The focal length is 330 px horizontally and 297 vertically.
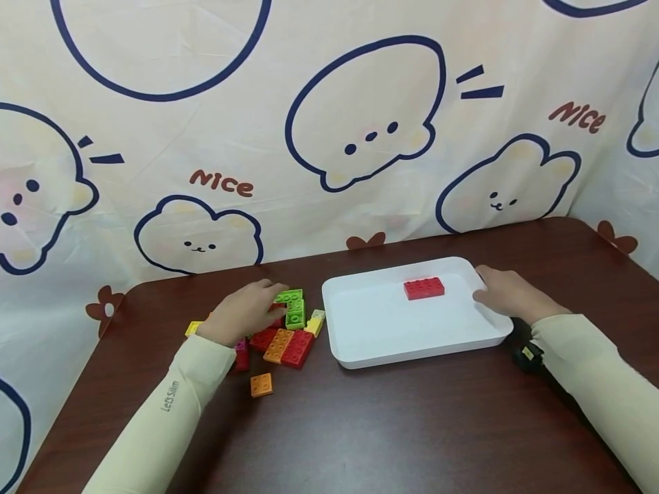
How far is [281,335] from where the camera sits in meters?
0.55

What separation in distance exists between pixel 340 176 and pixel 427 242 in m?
0.27

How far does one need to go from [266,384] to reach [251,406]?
40 mm

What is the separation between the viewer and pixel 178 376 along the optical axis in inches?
15.07

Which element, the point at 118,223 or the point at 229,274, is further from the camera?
the point at 229,274

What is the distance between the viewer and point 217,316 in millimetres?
442

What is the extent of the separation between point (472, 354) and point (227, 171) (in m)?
0.50

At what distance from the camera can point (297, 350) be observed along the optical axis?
51.6 centimetres

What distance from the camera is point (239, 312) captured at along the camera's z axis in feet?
1.48

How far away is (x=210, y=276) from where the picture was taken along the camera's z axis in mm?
730

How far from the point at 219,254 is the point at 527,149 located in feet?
2.04

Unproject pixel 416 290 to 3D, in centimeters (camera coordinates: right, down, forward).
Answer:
(15.3, 8.5, 58.5)

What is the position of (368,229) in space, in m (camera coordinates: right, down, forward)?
(0.082, -0.042, 0.700)

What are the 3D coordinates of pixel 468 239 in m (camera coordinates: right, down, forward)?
(0.291, -0.018, 0.697)

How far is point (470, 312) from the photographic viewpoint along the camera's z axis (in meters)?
0.55

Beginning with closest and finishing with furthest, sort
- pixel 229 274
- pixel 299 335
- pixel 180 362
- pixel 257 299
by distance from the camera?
pixel 180 362, pixel 257 299, pixel 299 335, pixel 229 274

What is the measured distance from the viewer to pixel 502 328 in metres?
0.51

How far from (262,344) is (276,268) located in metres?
0.23

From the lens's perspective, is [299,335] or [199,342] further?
[299,335]

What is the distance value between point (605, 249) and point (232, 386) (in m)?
0.71

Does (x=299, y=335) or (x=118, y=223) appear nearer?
(x=299, y=335)

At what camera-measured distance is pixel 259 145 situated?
0.51 meters

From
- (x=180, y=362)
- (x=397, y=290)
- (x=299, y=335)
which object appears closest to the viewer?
(x=180, y=362)
